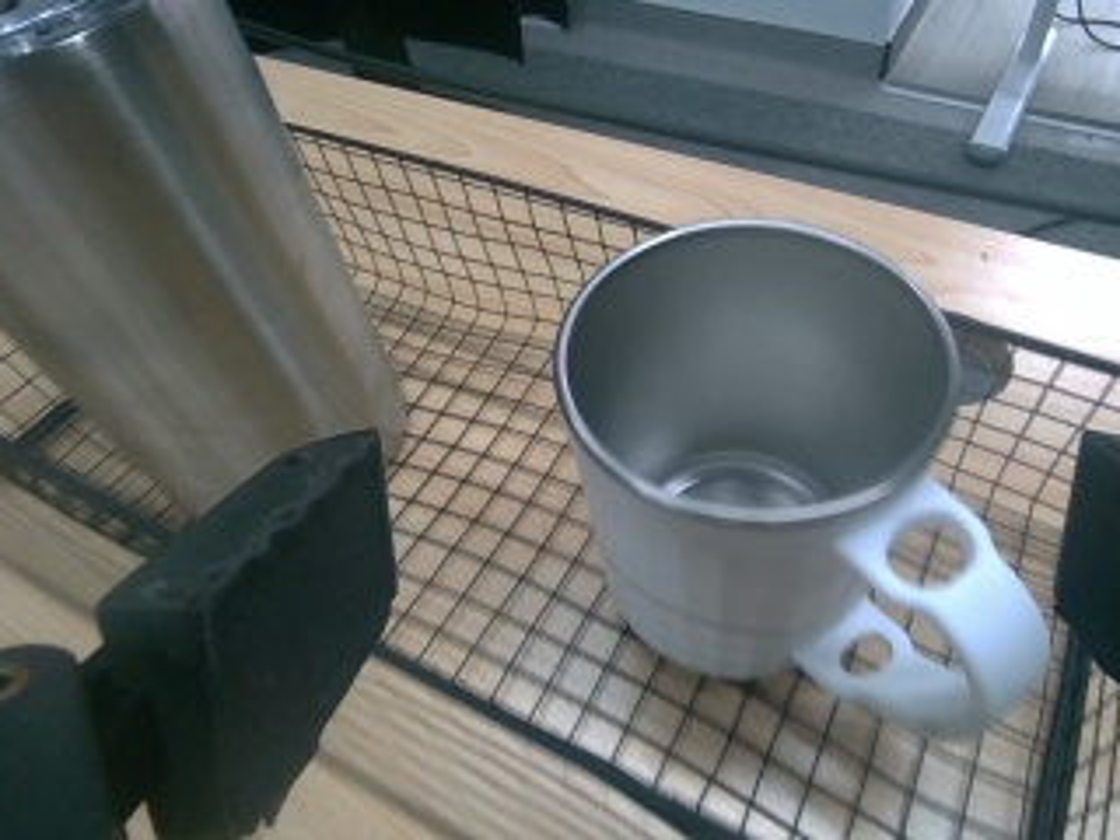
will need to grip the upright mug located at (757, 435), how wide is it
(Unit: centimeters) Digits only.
7.9
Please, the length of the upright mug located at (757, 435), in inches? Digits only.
4.9
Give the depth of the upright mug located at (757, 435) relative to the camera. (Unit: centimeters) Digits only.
23.8
